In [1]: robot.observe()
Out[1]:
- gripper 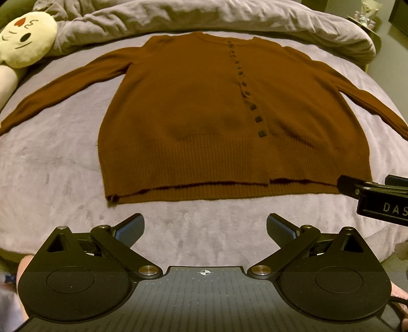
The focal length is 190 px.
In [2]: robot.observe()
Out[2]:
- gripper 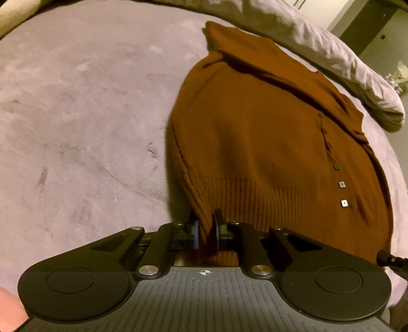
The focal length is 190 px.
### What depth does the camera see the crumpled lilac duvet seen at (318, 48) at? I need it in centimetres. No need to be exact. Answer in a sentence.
In camera coordinates, the crumpled lilac duvet seen at (318, 48) has a depth of 44cm.

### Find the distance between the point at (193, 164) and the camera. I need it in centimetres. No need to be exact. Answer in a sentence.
The z-distance from the camera to the point at (193, 164) is 15cm.

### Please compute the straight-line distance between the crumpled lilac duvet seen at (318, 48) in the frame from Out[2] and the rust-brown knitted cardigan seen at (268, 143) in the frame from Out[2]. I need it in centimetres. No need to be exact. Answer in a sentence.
The crumpled lilac duvet seen at (318, 48) in the frame from Out[2] and the rust-brown knitted cardigan seen at (268, 143) in the frame from Out[2] sit about 52cm from each other.

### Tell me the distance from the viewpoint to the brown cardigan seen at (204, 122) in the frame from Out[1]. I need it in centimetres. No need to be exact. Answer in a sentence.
Measured from the camera, the brown cardigan seen at (204, 122) in the frame from Out[1] is 26cm away.

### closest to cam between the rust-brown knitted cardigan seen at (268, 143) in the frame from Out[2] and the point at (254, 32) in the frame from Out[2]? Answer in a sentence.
Out of the rust-brown knitted cardigan seen at (268, 143) in the frame from Out[2] and the point at (254, 32) in the frame from Out[2], closest to the camera is the rust-brown knitted cardigan seen at (268, 143) in the frame from Out[2].

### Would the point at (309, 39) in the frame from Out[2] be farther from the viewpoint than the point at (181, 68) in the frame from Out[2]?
Yes

